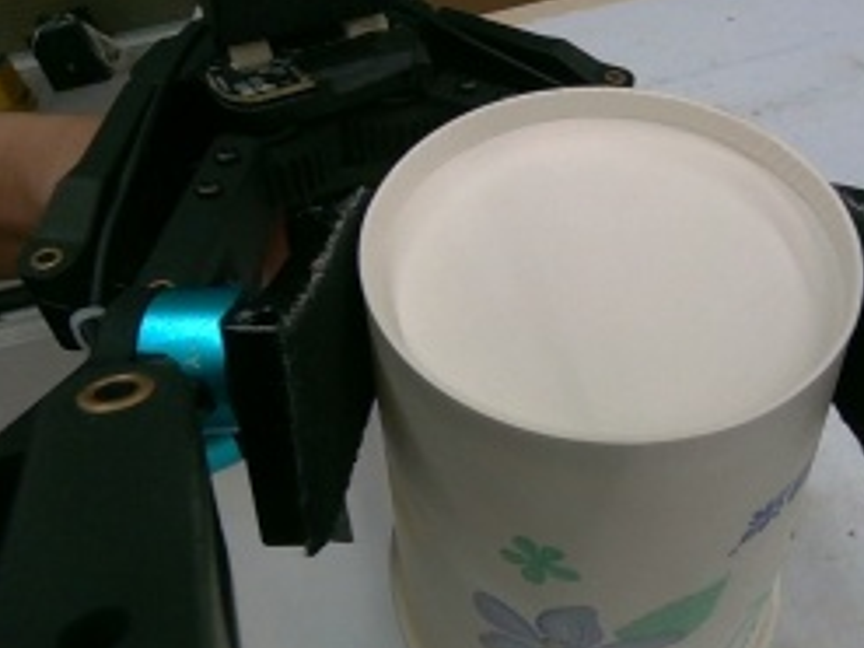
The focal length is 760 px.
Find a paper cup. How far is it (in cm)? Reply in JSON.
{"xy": [613, 271], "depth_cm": 8.5}
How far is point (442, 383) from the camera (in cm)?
7.5
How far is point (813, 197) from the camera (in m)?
0.091
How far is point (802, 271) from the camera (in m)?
0.085
